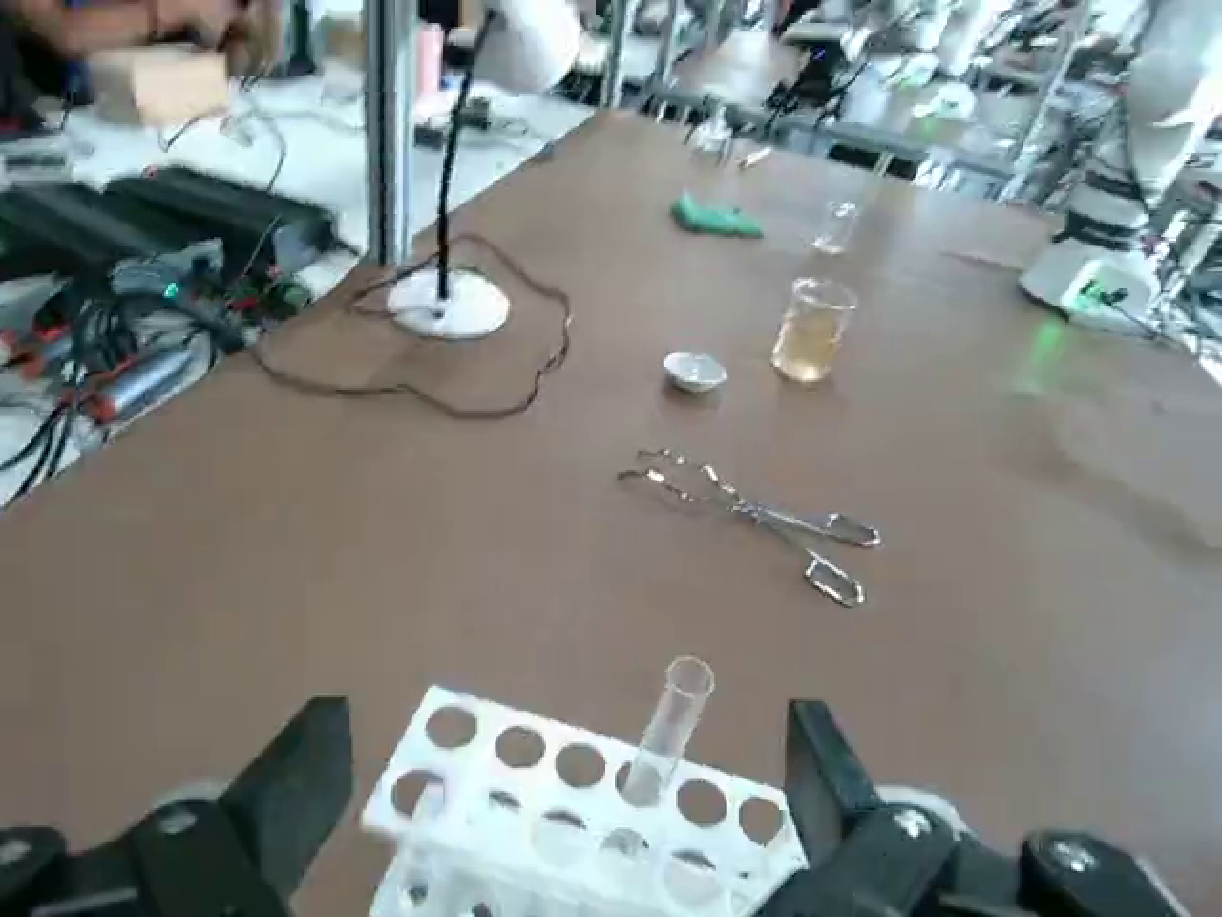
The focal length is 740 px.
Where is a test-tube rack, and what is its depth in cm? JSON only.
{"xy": [506, 816], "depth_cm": 30.8}
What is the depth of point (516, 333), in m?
0.849
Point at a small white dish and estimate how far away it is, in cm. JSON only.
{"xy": [697, 373], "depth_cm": 80.4}
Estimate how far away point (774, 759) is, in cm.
46.1
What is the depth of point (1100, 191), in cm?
114.9
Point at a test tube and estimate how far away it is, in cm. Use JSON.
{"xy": [690, 677], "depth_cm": 29.9}
